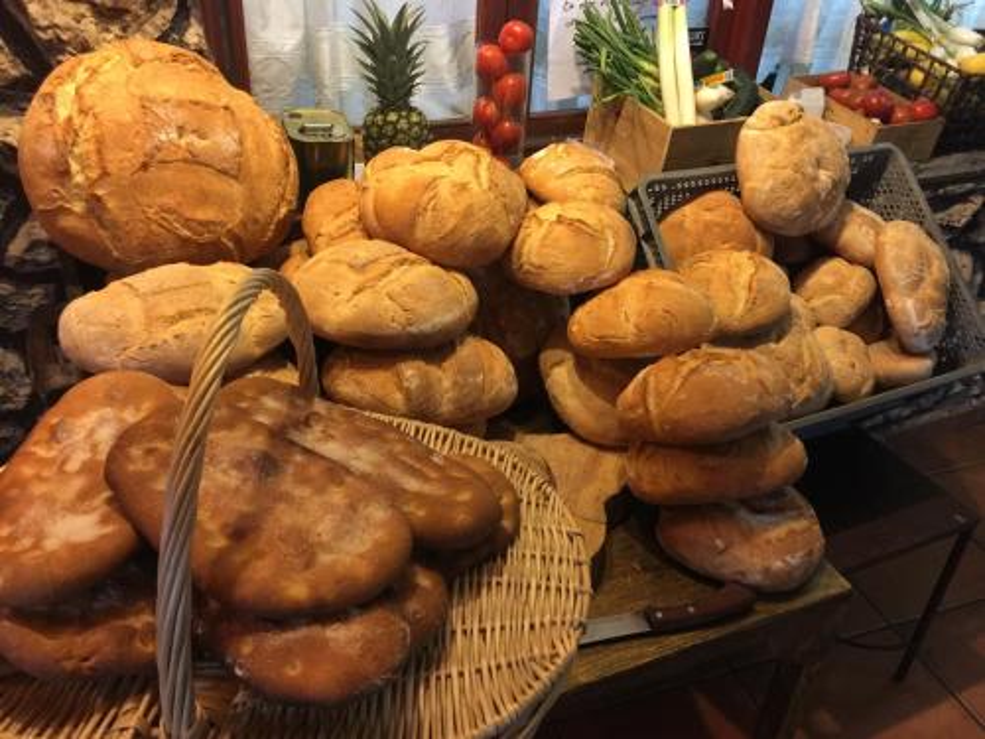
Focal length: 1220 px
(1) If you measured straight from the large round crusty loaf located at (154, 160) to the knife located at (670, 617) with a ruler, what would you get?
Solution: 91 cm.
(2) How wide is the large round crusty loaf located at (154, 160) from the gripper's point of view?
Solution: 37 cm.
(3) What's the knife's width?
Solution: 3 cm.
